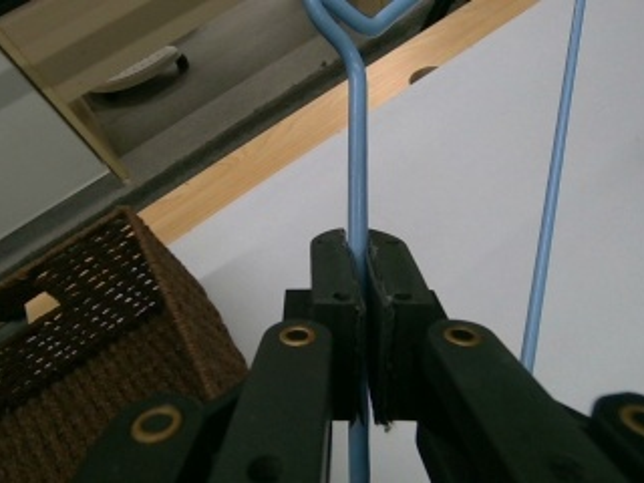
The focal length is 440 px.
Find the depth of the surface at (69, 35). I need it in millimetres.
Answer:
around 1141 millimetres
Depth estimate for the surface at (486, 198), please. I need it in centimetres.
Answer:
around 39.7 centimetres
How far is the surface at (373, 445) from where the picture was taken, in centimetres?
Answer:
around 30.6 centimetres
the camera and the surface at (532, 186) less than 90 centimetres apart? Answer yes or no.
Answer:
yes
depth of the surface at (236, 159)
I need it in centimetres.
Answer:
around 53.2 centimetres
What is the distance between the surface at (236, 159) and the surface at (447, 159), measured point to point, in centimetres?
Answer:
around 25.0 centimetres
